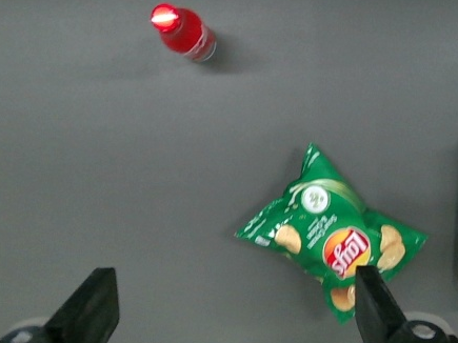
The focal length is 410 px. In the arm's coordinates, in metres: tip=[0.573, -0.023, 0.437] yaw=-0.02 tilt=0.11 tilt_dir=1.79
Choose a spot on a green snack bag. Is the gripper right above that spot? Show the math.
Green snack bag: at (319, 225)
Spot straight below the gripper: (260, 156)
Gap right in the picture: about 0.076 m
Gap up in the picture: about -0.082 m
Picture right, in the arm's axes = (cos(yaw), sin(yaw)) = (cos(-0.02), sin(-0.02)) = (1.000, -0.020)
Picture up, in the arm's axes = (-sin(yaw), cos(yaw)) = (0.020, 1.000)
Move = gap right * picture right + gap up * picture up = 0.076 * (1.000, -0.020) + (-0.082) * (0.020, 1.000) = (0.074, -0.084) m
Target = tip + move = (0.573, -0.023) + (0.074, -0.084) = (0.647, -0.107) m
Length of the move = sqrt(0.074^2 + (-0.084)^2) = 0.112 m
Lined up (within 0.02 m)? 0.112 >= 0.02, so no
